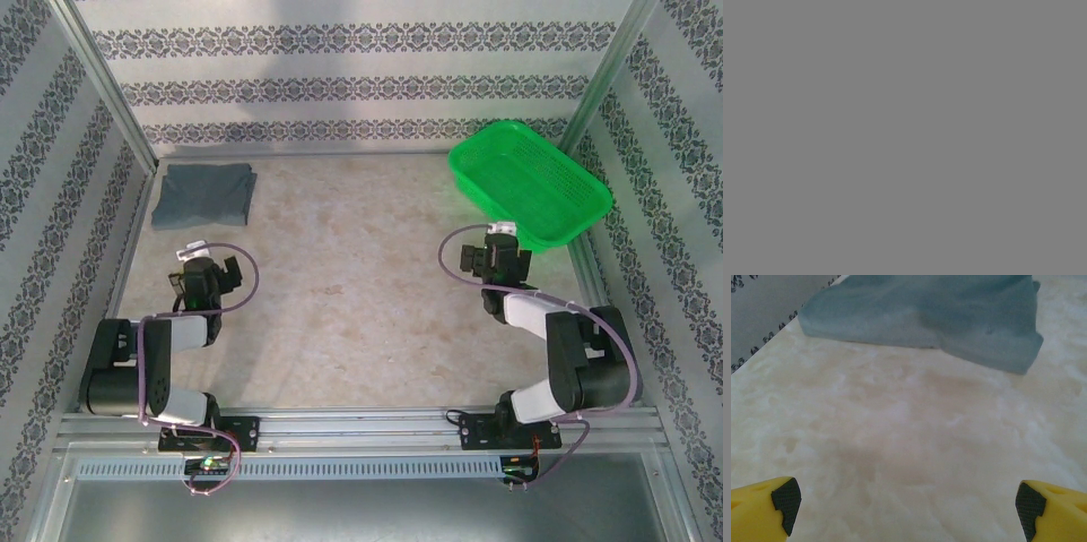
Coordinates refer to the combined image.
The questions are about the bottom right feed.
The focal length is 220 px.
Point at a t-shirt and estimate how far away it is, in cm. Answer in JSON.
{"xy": [942, 314], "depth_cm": 21.0}
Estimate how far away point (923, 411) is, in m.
0.19
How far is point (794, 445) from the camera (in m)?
0.17
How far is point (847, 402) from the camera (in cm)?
19.9
